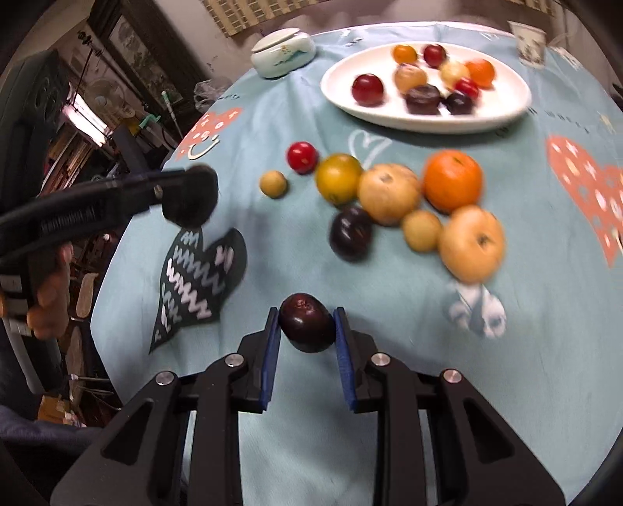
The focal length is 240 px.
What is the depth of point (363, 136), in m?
0.205
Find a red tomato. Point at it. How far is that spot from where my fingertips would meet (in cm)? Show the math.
Where the fingertips would meet: pixel (310, 320), depth ≈ 12.9 cm
Red tomato: pixel (301, 155), depth ≈ 20.5 cm
Ahead = object depth - fingertip depth = 20.5 - 12.9 = 7.6 cm
Right of the fingertips ≈ -0.7 cm
Down from the fingertips ≈ -12.6 cm
Distance = √(ahead² + right² + down²) = √(7.6² + (-0.7)² + (-12.6)²) = 14.7 cm
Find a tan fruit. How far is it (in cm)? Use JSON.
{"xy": [423, 227], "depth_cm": 13.3}
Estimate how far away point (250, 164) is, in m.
0.257
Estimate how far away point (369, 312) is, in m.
0.143
